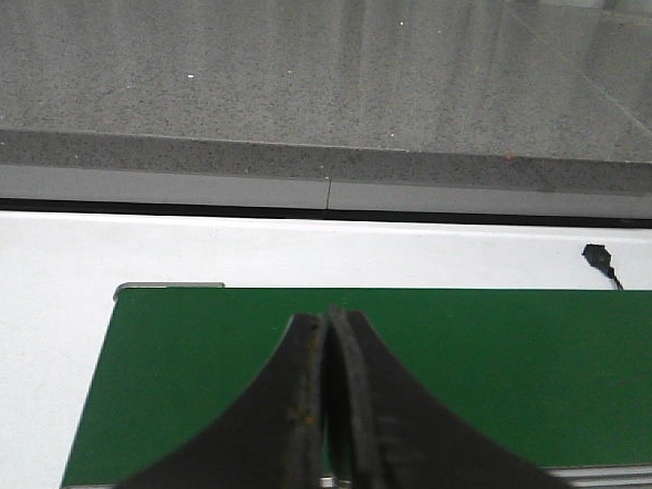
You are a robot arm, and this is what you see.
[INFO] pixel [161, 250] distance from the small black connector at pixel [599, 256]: 0.461 m
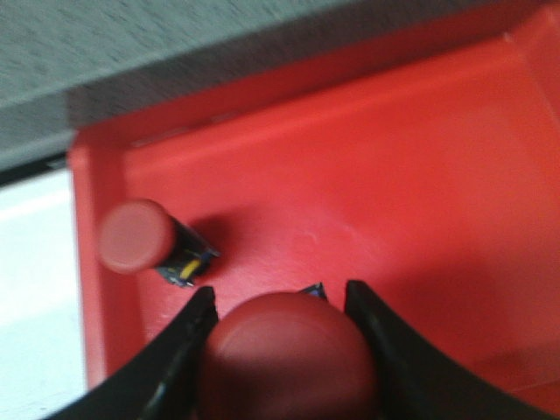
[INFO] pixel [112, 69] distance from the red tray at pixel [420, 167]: 0.186 m
